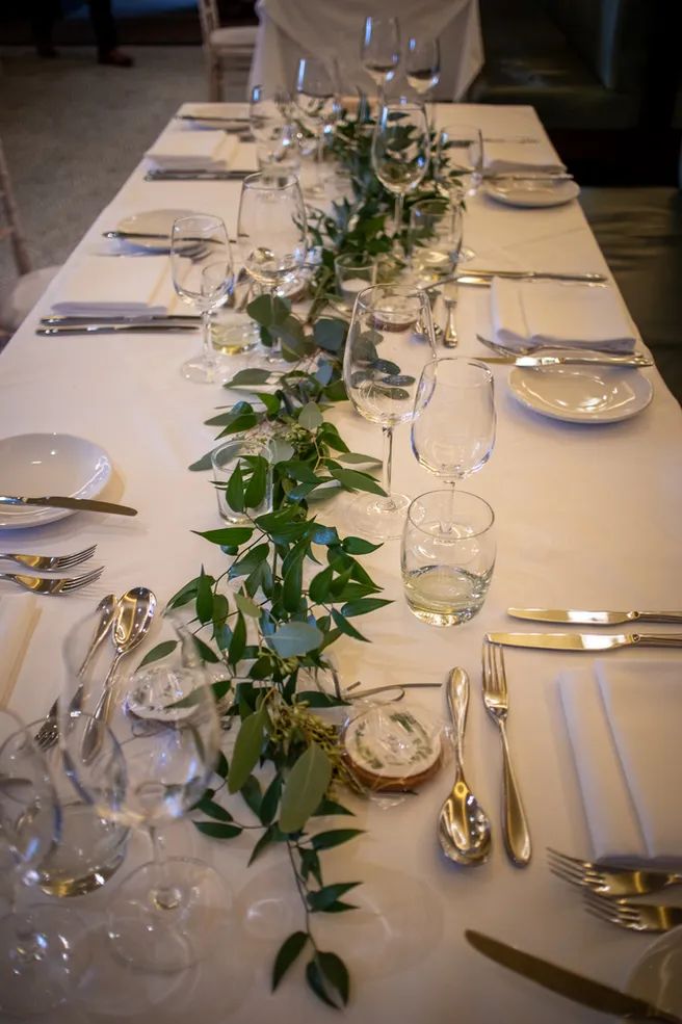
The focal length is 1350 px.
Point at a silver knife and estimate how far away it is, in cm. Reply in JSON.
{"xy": [568, 360], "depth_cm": 133.9}
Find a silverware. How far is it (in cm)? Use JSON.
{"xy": [510, 785], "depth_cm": 89.4}
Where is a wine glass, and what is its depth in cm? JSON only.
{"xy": [157, 799], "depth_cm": 80.0}
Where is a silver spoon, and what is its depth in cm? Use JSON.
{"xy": [461, 799], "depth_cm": 88.4}
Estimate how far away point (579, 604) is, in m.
1.052
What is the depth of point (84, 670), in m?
0.965
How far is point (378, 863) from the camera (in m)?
0.855
